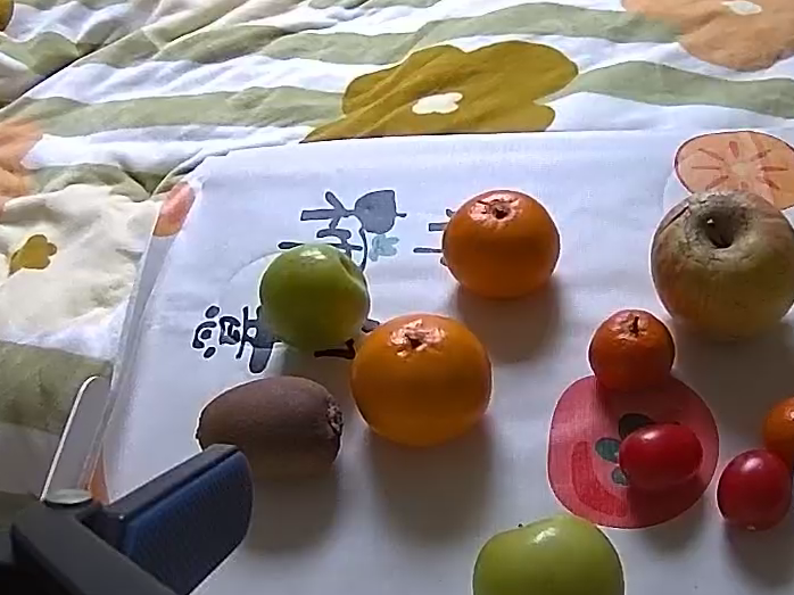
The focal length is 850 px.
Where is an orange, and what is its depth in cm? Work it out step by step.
Pixel: (420, 381)
Endpoints: (350, 379), (490, 379)
Apparent span = 490 - 350 = 140 px
Actual span ≈ 6.0 cm
Distance from the camera = focal length · actual span / apparent span = 850 · 6.0 / 140 = 36.4 cm
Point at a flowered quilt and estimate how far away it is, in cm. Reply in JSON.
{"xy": [15, 104], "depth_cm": 96.5}
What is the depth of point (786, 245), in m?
0.376
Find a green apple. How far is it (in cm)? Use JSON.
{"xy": [546, 581], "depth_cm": 27.7}
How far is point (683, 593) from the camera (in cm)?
31.7
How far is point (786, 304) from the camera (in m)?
0.381
